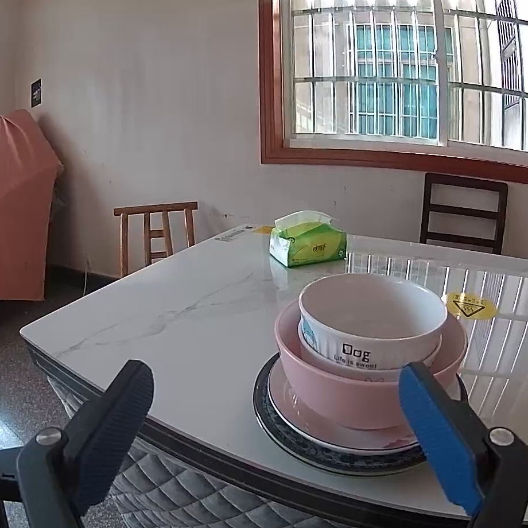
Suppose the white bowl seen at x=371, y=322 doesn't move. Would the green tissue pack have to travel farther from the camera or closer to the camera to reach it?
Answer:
Closer
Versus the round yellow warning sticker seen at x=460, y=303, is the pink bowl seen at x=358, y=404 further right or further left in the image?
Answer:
Left
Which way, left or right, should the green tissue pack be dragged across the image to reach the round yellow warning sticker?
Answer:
Right
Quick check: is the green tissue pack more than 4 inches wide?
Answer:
Yep
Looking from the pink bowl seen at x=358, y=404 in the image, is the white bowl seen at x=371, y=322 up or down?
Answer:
Up
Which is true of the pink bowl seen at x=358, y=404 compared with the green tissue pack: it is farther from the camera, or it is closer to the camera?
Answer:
Closer
